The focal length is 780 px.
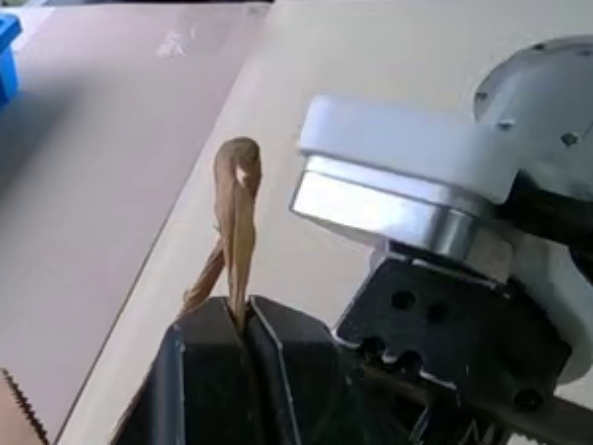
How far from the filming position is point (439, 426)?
185mm

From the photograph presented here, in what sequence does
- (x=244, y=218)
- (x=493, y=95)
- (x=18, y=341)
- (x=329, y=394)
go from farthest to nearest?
(x=18, y=341), (x=493, y=95), (x=244, y=218), (x=329, y=394)

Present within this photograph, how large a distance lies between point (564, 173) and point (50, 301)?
11.00 inches

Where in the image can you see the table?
[392,50]

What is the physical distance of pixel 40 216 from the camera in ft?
1.519

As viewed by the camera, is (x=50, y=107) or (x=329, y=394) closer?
(x=329, y=394)

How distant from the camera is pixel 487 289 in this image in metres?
0.192

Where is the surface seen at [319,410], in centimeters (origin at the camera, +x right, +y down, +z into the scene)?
(0.2, 1.6, 6.9)

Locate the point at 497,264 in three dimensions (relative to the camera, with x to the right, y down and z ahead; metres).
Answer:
(0.045, 0.010, 0.187)

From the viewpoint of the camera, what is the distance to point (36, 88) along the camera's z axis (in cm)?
60.4

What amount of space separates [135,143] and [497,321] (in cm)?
37.9

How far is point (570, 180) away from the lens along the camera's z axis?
0.208 m

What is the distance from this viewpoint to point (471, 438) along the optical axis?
0.188m

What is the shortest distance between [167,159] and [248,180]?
411mm

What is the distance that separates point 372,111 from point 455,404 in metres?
0.069

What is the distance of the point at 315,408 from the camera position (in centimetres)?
6.9

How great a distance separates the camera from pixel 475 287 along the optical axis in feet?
0.630

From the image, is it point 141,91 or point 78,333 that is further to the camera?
point 141,91
